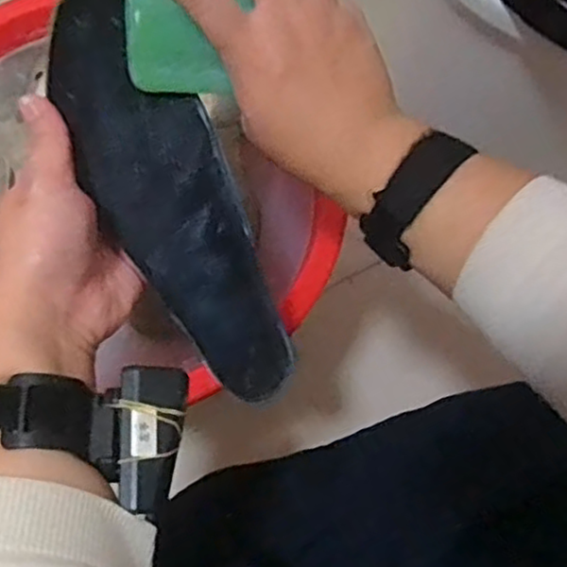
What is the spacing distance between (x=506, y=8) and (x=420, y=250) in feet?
0.964

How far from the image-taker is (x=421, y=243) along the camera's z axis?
35.4 centimetres

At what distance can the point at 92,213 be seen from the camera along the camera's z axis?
0.335m

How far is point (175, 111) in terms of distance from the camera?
376 mm

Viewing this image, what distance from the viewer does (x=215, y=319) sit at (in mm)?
393

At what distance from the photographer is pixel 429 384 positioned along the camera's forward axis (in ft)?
2.732

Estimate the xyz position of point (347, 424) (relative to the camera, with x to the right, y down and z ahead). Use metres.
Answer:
(0.077, 0.177, 0.846)

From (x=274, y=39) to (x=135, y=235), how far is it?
0.124 meters

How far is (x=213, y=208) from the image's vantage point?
38.5 cm

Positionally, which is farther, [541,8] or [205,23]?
[541,8]

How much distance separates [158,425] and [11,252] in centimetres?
10.6

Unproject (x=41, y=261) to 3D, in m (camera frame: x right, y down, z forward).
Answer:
(-0.112, -0.010, 0.311)

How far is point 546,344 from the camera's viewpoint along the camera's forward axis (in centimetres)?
33.0

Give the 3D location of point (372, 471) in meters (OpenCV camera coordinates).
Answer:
(0.075, 0.162, 0.583)

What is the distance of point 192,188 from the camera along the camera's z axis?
379 mm

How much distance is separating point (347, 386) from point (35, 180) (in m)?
0.589

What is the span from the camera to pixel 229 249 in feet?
1.285

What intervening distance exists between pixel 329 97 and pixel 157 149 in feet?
0.310

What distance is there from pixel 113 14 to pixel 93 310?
155 millimetres
